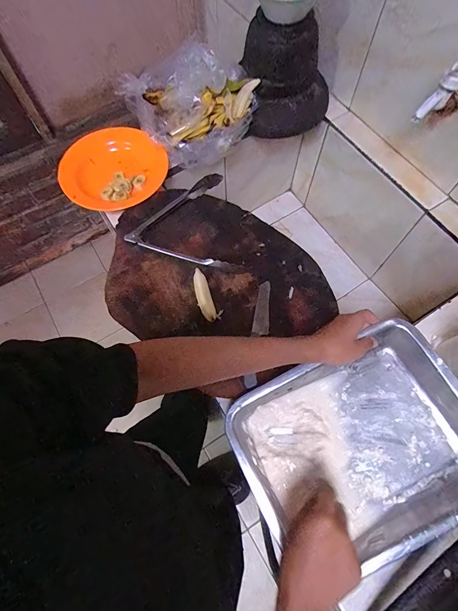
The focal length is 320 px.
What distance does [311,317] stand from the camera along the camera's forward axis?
1.701ft

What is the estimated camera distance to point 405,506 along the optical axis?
0.41 meters

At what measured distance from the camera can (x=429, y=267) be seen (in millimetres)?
705

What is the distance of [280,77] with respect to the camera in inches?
24.95

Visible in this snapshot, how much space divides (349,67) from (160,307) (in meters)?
0.64

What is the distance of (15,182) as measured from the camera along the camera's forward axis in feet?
3.62

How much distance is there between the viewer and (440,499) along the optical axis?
15.82 inches

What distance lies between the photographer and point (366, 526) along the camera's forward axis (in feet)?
1.35

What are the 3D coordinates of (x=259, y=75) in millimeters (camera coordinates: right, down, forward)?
(61, -456, 641)

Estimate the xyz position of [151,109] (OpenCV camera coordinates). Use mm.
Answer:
(-158, -401, 660)

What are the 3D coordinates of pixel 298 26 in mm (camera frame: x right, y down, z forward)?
(126, -507, 589)

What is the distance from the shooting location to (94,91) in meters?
0.96

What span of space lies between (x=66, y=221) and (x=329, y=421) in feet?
4.35

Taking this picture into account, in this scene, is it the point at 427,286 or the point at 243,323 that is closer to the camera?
the point at 243,323

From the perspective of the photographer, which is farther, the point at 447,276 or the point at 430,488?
the point at 447,276

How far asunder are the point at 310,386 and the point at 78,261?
4.497ft

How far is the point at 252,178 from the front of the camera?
32.93 inches

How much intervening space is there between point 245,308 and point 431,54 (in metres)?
0.53

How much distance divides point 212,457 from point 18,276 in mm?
1145

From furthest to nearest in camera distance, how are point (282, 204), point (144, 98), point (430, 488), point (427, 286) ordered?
1. point (282, 204)
2. point (427, 286)
3. point (144, 98)
4. point (430, 488)

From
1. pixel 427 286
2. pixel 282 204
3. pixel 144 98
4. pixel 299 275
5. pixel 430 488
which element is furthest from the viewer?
pixel 282 204

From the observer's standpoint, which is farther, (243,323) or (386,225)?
(386,225)

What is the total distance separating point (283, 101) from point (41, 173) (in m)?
0.89
